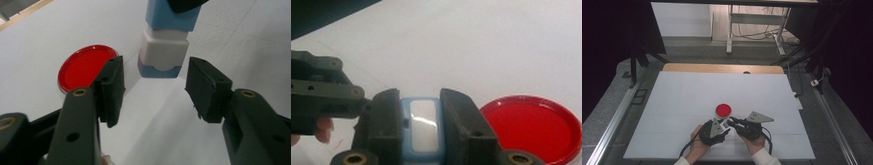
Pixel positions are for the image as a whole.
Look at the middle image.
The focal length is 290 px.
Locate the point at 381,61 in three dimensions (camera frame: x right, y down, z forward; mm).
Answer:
(-71, -27, 367)

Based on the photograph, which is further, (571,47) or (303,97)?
(571,47)

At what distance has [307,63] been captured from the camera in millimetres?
150

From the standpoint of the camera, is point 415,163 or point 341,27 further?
point 341,27

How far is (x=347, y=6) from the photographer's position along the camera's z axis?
103.6 centimetres

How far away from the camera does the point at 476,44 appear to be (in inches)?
14.47

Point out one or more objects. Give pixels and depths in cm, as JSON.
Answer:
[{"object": "small blue-and-white block", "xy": [421, 133], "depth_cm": 9.0}]

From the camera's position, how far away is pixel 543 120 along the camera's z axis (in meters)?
0.232

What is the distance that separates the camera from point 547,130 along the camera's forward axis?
22.3 cm

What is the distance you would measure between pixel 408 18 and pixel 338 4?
25.87 inches

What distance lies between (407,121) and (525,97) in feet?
0.583

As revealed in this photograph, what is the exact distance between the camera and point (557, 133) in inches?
8.63

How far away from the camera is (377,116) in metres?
0.083

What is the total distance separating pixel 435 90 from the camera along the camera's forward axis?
0.302 metres

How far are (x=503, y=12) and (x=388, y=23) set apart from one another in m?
0.171

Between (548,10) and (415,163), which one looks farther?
(548,10)

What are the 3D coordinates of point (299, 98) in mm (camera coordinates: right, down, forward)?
(-67, 8, 134)
